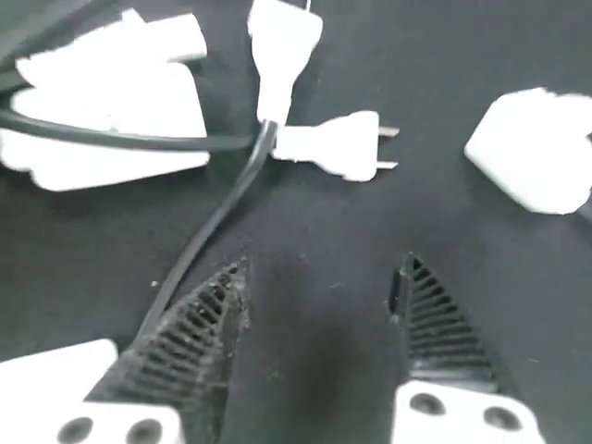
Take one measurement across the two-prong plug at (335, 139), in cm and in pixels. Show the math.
True size ≈ 2.0 cm
Edges: (335, 118), (335, 174)
Size in the image = 174 - 118 = 56 px
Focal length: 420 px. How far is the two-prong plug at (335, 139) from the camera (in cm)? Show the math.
Distance = focal length · true size / size in the image = 420 · 2.0 / 56 = 15.0 cm
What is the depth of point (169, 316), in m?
0.099
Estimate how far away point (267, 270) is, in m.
0.156
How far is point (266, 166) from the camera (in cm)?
15.2
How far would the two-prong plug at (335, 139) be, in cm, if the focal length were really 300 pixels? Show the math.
Distance = focal length · true size / size in the image = 300 · 2.0 / 56 = 10.7 cm
